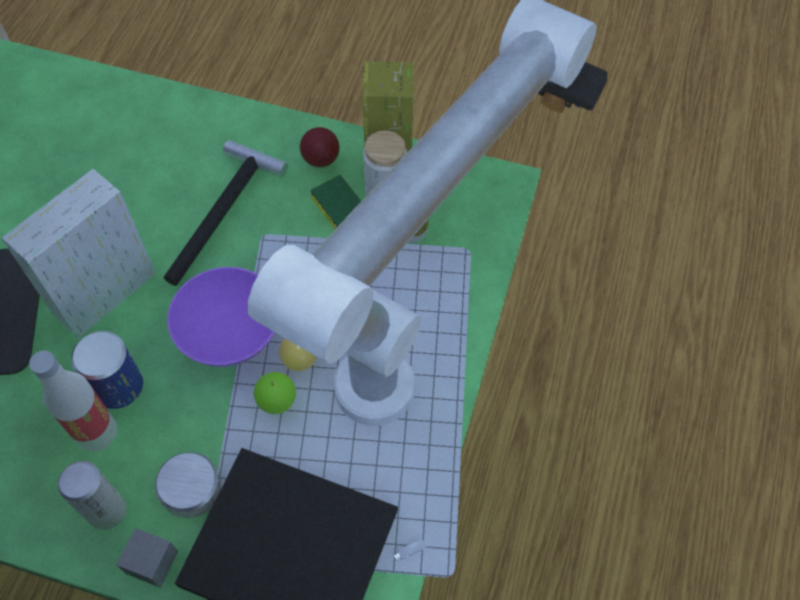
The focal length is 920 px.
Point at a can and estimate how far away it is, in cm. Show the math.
Position in the image: (187, 484)
Endpoints: (159, 499), (216, 470)
Size in pixels = √((216 − 159)² + (499 − 470)²) = 64 px
True size ≈ 8.3 cm
Distance = focal length × true size ÷ size in pixels = 920 × 8.3 ÷ 64 = 119.3 cm
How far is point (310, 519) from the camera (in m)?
1.23
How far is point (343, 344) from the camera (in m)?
0.95
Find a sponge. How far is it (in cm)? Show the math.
Position in the image: (335, 200)
Endpoints: (321, 210), (351, 188)
Size in pixels = √((351 − 321)² + (210 − 188)²) = 37 px
True size ≈ 6.4 cm
Distance = focal length × true size ÷ size in pixels = 920 × 6.4 ÷ 37 = 159.1 cm
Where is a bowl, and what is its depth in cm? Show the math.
Position in the image: (217, 318)
Endpoints: (204, 271), (231, 365)
Size in pixels = √((231 − 204)² + (365 − 271)²) = 98 px
True size ≈ 14.9 cm
Distance = focal length × true size ÷ size in pixels = 920 × 14.9 ÷ 98 = 139.9 cm
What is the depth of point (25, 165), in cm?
155.3
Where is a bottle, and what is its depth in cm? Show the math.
Position in the image: (74, 403)
Endpoints: (53, 414), (89, 384)
Size in pixels = √((89 − 53)² + (414 − 384)²) = 47 px
True size ≈ 5.8 cm
Distance = focal length × true size ÷ size in pixels = 920 × 5.8 ÷ 47 = 113.5 cm
